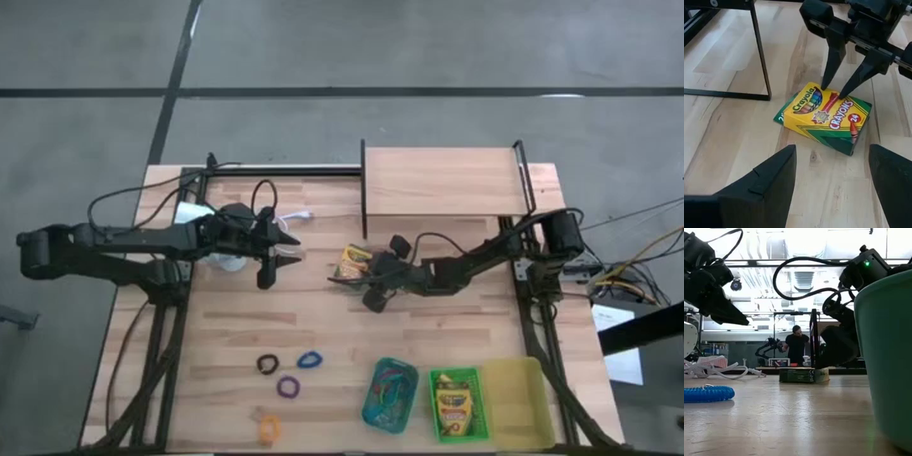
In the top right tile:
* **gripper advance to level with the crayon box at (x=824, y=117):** 0.14 m
